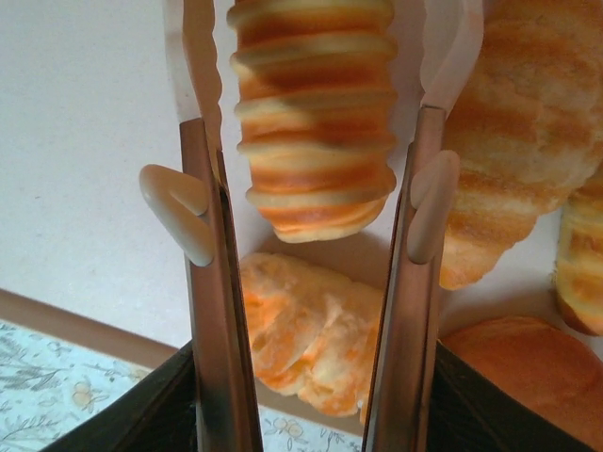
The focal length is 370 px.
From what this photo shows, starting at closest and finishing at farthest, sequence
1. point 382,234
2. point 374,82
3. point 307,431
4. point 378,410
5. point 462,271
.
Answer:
point 378,410, point 374,82, point 462,271, point 382,234, point 307,431

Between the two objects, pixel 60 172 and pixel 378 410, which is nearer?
pixel 378 410

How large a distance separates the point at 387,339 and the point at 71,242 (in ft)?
0.59

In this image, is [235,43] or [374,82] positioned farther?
[235,43]

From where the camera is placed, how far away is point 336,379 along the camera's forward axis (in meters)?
0.15

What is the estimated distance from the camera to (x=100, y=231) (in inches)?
7.38

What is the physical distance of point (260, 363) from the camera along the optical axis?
154mm

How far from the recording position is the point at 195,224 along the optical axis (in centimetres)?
7.8

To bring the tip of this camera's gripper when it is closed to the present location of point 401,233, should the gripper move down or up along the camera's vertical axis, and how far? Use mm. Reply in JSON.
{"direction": "up", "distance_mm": 31}

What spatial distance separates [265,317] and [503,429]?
0.349 ft

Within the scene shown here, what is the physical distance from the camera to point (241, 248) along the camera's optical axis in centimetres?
18.9

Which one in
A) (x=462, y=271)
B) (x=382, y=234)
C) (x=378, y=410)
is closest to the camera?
(x=378, y=410)

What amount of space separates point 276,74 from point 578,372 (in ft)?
0.59

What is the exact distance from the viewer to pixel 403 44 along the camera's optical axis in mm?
165

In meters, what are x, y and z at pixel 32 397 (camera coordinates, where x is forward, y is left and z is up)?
(0.215, 0.160, -0.100)

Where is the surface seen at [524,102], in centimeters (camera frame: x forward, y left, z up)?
(13.0, -7.9, 4.6)

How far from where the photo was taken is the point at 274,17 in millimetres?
124

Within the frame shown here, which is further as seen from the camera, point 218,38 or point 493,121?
point 218,38

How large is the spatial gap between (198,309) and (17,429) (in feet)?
0.77

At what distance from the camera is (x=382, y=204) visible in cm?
15.0

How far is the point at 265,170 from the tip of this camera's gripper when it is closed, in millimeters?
78

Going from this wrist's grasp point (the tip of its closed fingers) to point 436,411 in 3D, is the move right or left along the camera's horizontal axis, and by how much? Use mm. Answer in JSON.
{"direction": "right", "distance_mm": 27}

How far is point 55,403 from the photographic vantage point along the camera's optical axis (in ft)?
0.71

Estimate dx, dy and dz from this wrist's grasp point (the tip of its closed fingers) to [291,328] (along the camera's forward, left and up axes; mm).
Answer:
(54, 7, -8)

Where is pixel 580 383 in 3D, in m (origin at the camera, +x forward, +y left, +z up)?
(0.161, -0.123, -0.068)

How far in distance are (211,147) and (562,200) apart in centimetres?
14.2
